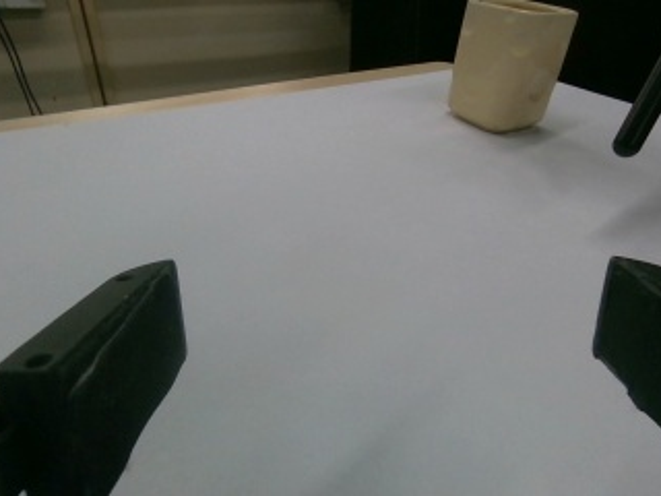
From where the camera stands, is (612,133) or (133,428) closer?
(133,428)

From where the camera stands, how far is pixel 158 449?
0.521 ft

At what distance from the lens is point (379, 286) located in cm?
23.8

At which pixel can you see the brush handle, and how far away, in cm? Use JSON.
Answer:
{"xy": [651, 87], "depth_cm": 26.5}

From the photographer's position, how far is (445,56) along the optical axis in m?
1.242

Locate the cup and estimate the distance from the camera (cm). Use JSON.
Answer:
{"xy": [511, 65], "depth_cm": 39.2}

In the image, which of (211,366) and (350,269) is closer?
(211,366)

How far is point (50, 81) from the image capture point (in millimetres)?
1275

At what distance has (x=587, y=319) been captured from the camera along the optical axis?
0.743 ft

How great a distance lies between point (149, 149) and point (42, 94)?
1193 millimetres

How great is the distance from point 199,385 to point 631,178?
38.0cm

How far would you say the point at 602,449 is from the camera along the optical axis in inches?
6.61

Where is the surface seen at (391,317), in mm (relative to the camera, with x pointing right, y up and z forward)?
(30, -34, 219)

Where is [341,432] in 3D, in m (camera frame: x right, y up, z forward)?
(0.004, -0.069, 0.168)

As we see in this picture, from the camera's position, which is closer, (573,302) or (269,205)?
(573,302)

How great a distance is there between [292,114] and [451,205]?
201 millimetres

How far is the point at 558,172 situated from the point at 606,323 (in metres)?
0.324

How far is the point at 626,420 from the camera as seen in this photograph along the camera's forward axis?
0.179 metres

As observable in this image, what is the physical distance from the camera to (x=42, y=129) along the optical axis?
0.370 m
